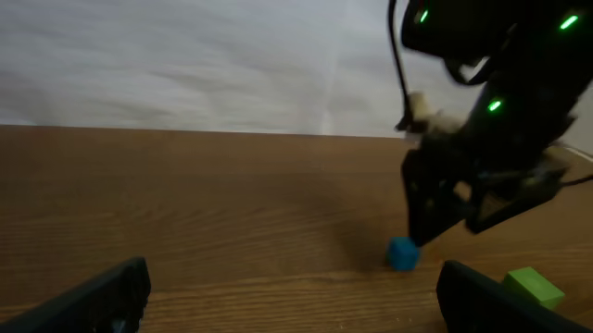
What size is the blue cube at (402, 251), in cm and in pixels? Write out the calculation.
True size ~ 4.0 cm
Edges: (402, 237), (402, 271)
Apparent size = 271 - 237 = 34 px
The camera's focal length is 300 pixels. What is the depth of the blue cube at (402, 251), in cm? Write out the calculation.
Depth = focal length * true size / apparent size = 300 * 4.0 / 34 = 35.3 cm
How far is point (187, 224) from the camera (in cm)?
37.5
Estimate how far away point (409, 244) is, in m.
0.36
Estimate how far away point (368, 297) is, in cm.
31.5
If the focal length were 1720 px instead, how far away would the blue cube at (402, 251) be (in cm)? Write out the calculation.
Depth = focal length * true size / apparent size = 1720 * 4.0 / 34 = 202.4 cm
